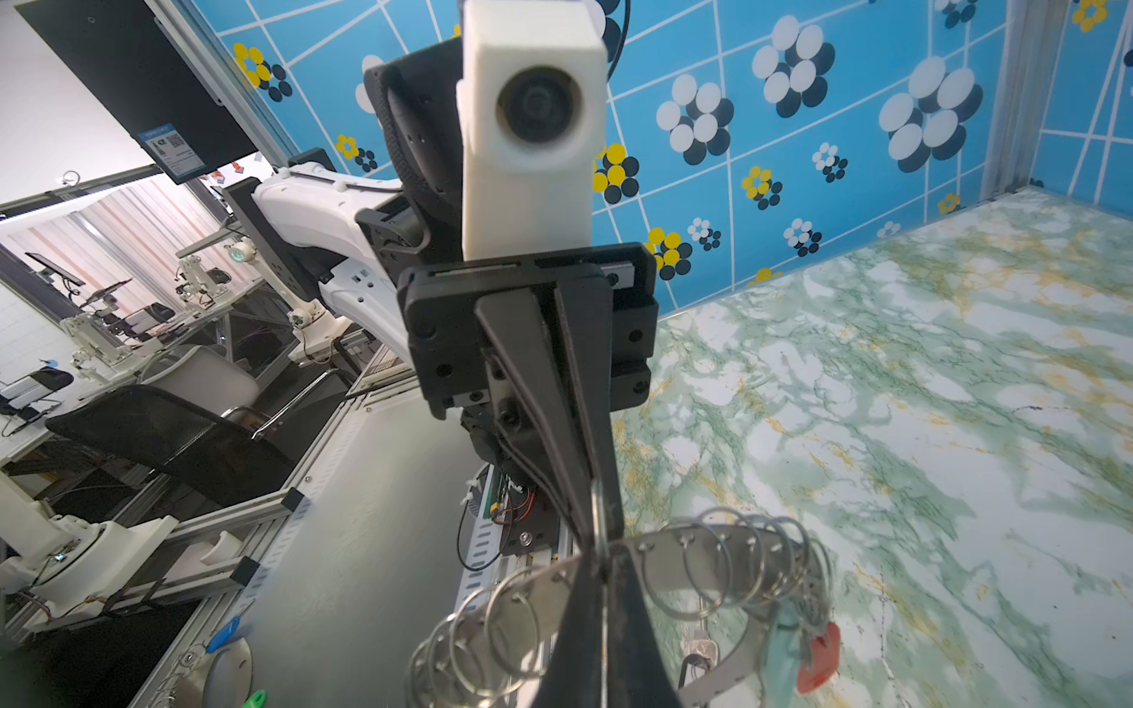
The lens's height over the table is 37 centimeters.
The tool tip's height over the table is 29 centimeters.
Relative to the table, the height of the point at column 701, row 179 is 16 centimeters.
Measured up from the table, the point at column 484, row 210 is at 35 centimeters.
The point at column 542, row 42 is 38 centimeters above the table.
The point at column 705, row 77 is 28 centimeters above the table.
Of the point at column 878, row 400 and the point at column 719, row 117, the point at column 719, row 117 is higher.
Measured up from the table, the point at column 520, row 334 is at 32 centimeters.
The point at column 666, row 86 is 30 centimeters above the table.
